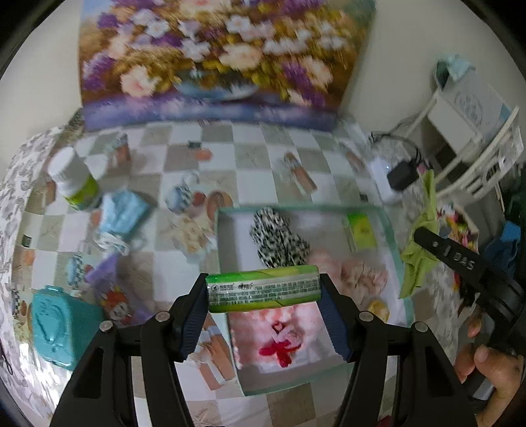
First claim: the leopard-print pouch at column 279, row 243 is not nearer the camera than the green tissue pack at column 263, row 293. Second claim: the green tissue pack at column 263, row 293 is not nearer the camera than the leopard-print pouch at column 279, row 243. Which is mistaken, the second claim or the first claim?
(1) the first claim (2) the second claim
2
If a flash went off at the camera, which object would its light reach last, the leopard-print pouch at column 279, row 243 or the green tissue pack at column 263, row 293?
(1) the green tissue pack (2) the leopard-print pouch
2
